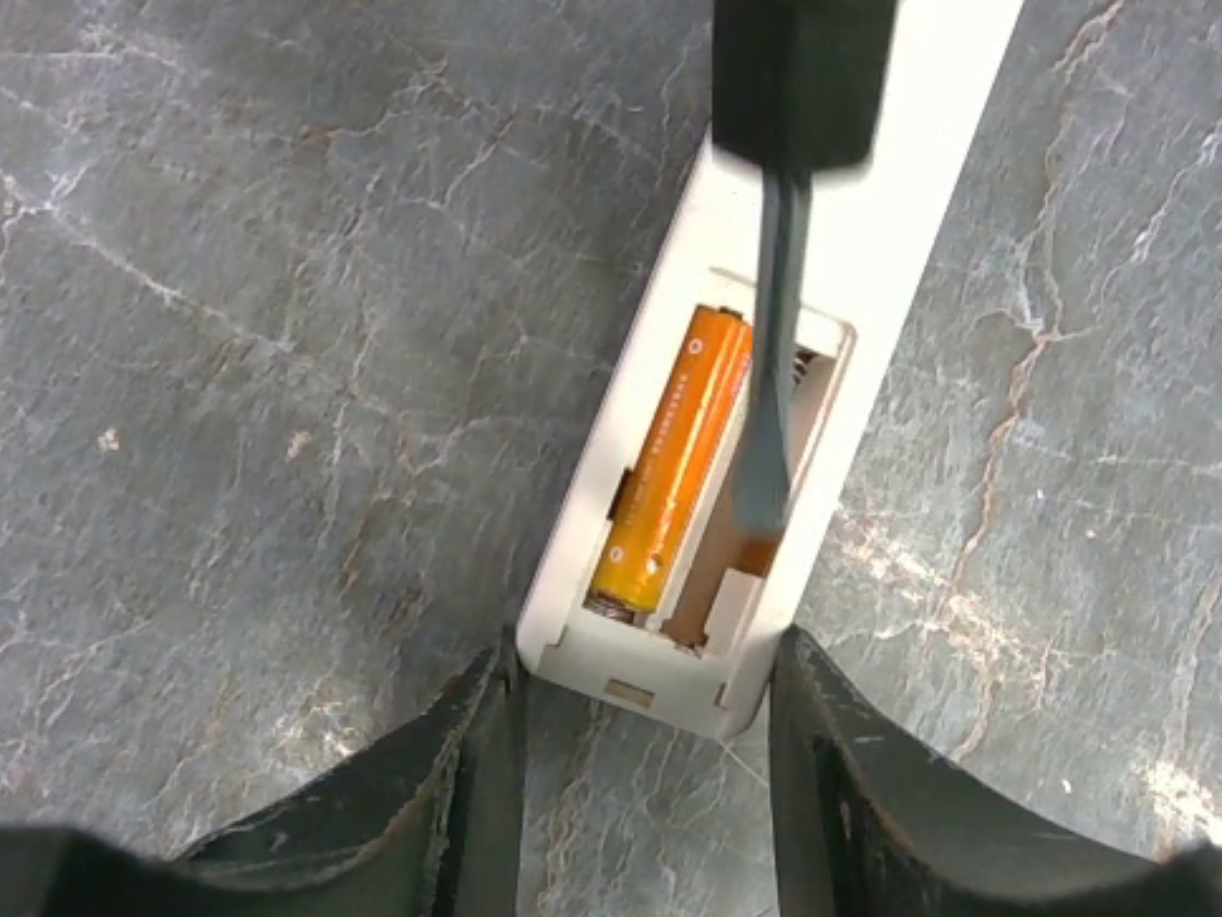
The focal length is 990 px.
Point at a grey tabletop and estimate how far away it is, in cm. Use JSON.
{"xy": [147, 304], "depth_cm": 14.2}
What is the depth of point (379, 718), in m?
0.149
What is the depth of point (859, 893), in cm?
7.8
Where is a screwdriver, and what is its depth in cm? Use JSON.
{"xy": [791, 49], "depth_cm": 6.2}
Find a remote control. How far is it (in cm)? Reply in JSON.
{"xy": [877, 251], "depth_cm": 13.7}
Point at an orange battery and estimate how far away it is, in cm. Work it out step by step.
Position in the image: (677, 466)
Endpoints: (617, 605), (732, 311)
Size in pixels = sqrt((732 - 617)^2 + (605 - 311)^2) = 316 px
Actual size ≈ 4.3 cm
Depth = focal length * actual size / size in pixels = 990 * 4.3 / 316 = 13.5 cm
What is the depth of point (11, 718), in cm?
14.1
